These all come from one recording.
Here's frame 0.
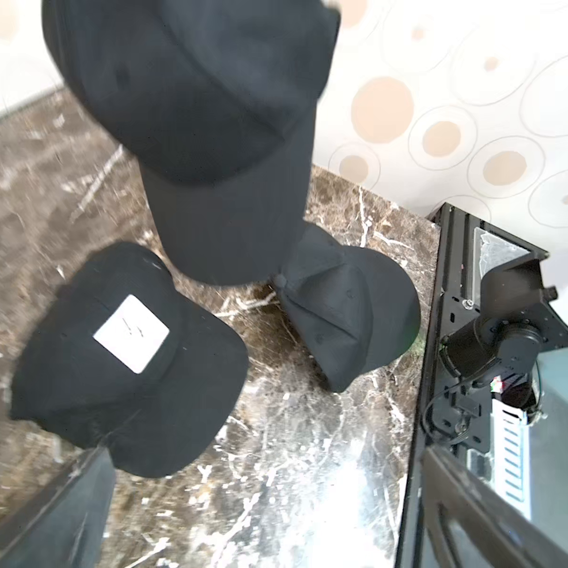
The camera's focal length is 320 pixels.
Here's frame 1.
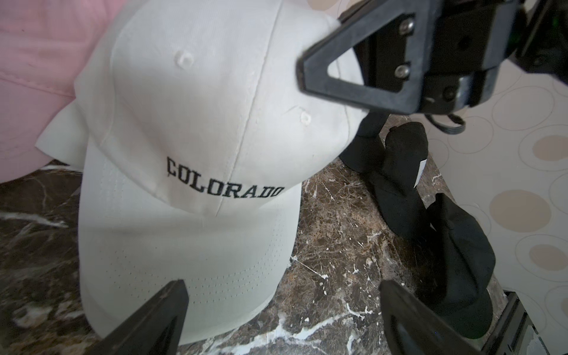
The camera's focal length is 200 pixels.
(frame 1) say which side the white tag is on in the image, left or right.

right

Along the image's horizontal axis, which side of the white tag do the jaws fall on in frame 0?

right

